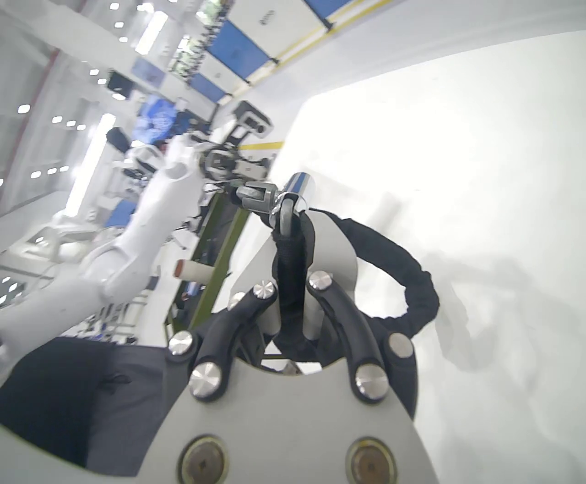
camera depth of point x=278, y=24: 3009mm.
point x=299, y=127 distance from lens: 655mm.
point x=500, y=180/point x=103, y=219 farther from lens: Point x=103, y=219.
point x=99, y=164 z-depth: 4185mm.
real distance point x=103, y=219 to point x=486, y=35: 6158mm.
